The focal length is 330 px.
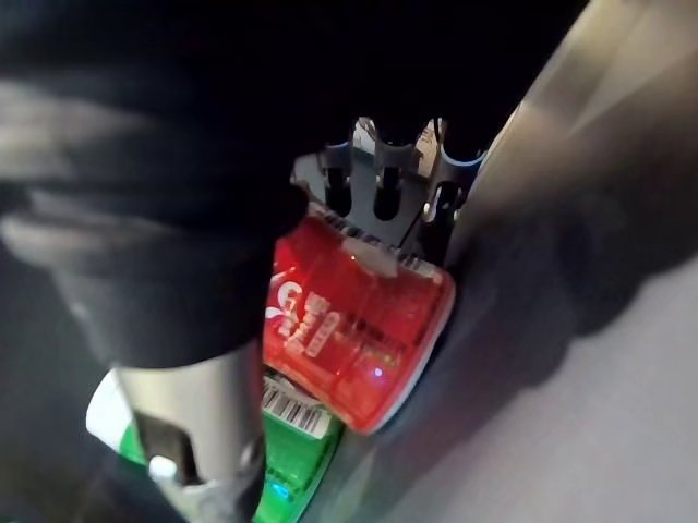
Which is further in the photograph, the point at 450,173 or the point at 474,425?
the point at 450,173

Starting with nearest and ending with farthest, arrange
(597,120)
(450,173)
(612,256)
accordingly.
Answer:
1. (612,256)
2. (597,120)
3. (450,173)

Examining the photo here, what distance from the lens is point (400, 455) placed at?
0.110 meters

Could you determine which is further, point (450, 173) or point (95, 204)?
point (450, 173)

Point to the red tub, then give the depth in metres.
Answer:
[359,327], 0.120 metres

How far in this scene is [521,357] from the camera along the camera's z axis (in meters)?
0.075

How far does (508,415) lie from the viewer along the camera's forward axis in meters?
0.070

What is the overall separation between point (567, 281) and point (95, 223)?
89 mm

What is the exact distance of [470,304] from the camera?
0.382ft

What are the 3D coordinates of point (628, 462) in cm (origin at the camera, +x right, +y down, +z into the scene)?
(3.7, 2.5, 4.2)

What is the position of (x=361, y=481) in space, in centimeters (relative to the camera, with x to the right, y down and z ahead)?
(0.8, 8.3, 13.2)

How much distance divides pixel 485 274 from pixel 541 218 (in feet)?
0.089

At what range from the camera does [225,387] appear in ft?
0.231

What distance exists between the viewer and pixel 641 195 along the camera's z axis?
6.3cm

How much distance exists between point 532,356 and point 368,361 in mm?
58

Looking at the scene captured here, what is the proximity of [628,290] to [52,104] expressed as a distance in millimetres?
88

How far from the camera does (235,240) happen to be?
5.5 cm

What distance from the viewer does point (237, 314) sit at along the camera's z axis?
6.3cm
